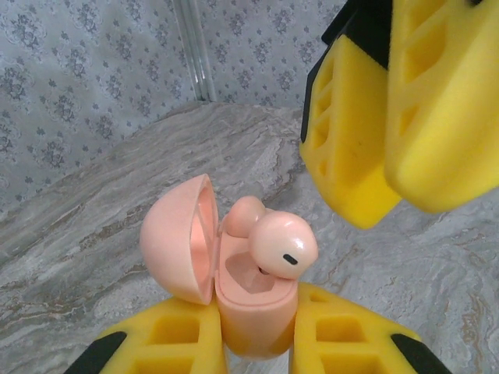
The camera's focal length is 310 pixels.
Query: How far away does the seated earbud near (283, 245) sit from the point where this was shot? Round it. Write numbers in words.
Result: Seven centimetres.
Query: Judging from the image, how far is the seated earbud near (283, 245) from the lid near (179, 248)? Round it. Write numbers in words.
Result: Two centimetres.
